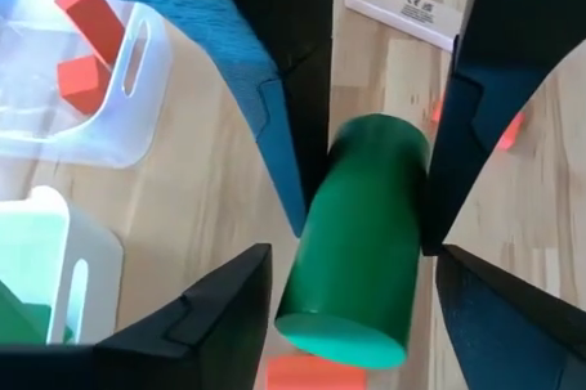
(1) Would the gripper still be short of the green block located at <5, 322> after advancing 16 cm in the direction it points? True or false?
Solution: False.
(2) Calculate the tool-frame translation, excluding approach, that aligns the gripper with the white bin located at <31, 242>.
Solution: Left by 22.4 cm; down by 8.3 cm.
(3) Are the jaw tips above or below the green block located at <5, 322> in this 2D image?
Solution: Above.
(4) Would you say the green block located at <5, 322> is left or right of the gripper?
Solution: Left.
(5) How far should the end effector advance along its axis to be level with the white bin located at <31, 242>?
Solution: 17.5 cm.
